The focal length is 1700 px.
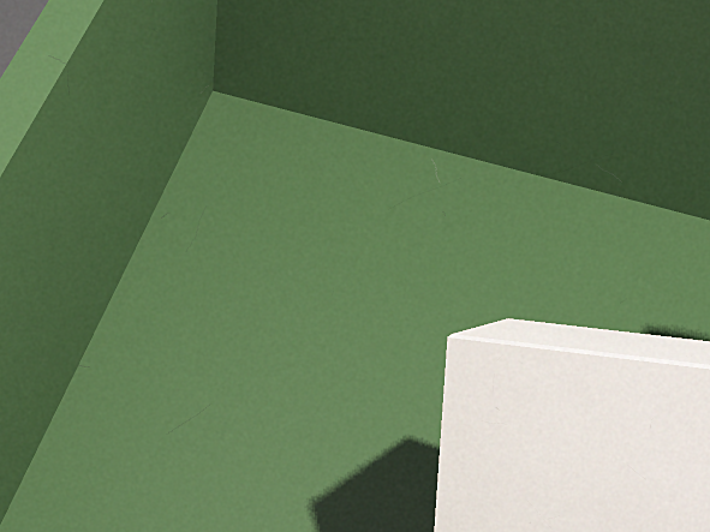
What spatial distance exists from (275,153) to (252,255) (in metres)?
0.045

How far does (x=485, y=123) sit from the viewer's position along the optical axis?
547 mm

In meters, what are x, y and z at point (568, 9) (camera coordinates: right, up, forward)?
(0.064, 0.076, 0.506)

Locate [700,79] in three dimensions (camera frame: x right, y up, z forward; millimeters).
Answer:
(104, 56, 512)

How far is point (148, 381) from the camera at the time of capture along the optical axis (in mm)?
487

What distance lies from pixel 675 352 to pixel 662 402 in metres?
0.017

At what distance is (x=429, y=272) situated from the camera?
1.723 feet

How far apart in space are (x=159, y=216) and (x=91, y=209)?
0.072 metres

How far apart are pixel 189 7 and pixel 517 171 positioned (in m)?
0.124

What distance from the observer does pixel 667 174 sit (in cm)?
54.3

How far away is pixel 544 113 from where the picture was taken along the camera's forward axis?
53.8 cm

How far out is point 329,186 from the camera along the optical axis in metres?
0.545

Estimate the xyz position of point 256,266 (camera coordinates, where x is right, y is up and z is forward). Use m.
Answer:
(-0.030, 0.000, 0.520)

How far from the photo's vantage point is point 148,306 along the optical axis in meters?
0.505

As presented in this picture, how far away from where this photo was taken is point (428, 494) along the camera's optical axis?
47.1 centimetres

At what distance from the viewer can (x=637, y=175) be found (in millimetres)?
546

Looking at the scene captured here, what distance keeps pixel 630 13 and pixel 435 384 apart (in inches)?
4.86
